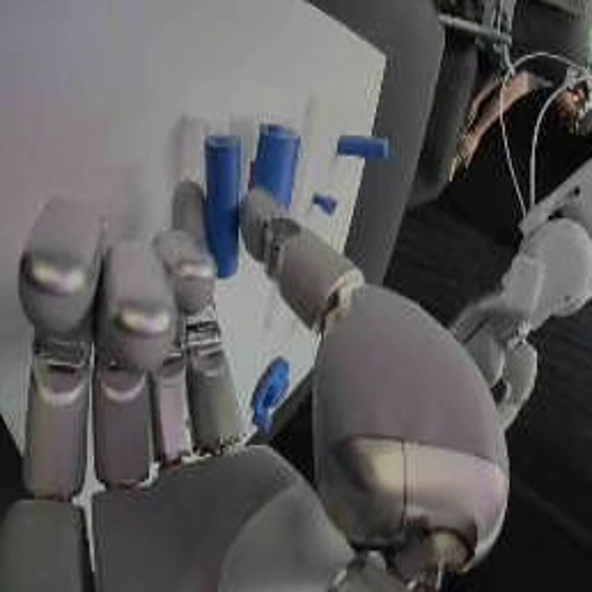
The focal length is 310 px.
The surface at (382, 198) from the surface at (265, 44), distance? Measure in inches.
15.1 in
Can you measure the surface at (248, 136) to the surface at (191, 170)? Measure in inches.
1.7 in
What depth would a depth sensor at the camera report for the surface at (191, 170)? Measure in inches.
5.7 in
